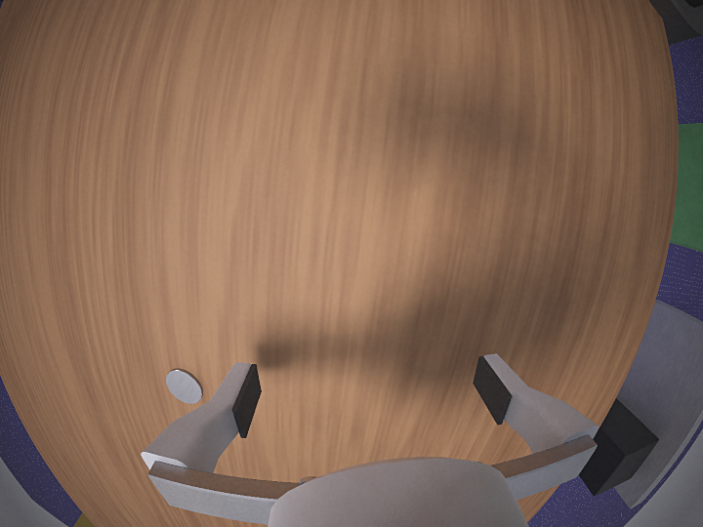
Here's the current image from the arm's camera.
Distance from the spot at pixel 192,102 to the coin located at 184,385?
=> Roughly 12.4 cm.
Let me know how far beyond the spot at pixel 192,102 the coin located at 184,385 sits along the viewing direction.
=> Roughly 2.7 cm.
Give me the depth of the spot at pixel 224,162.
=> Roughly 10.0 cm.
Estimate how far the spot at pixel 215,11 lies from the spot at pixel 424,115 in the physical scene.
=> Roughly 9.6 cm.
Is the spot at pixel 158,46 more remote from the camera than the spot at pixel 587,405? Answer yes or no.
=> No.
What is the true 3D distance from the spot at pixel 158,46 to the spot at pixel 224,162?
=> Roughly 6.6 cm.
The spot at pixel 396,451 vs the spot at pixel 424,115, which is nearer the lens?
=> The spot at pixel 424,115.
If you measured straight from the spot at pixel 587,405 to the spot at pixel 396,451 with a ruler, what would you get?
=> Roughly 12.4 cm.
